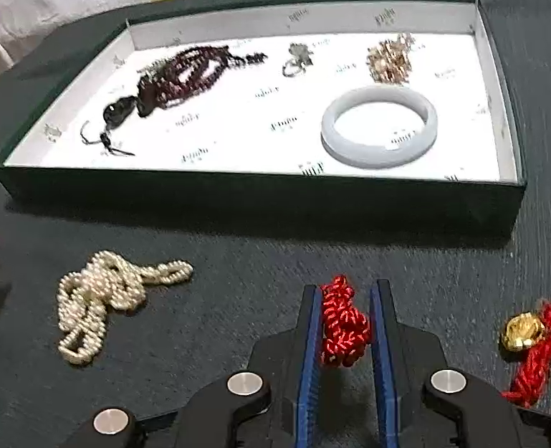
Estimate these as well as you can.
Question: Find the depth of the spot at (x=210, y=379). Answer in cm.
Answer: about 17.5 cm

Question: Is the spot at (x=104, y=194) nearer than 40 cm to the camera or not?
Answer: yep

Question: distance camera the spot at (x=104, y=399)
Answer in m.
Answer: about 0.177 m

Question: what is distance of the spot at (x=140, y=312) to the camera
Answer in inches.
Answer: about 8.0 in

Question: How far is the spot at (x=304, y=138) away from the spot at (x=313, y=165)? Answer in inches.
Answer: about 1.0 in

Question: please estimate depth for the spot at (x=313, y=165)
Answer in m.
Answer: about 0.241 m

